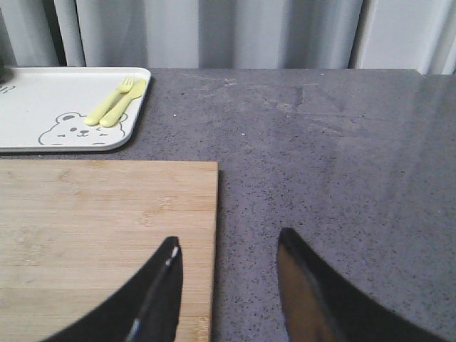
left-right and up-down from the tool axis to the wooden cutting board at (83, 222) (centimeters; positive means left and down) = 14.3, 10.3
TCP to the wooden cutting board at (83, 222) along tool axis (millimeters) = 201
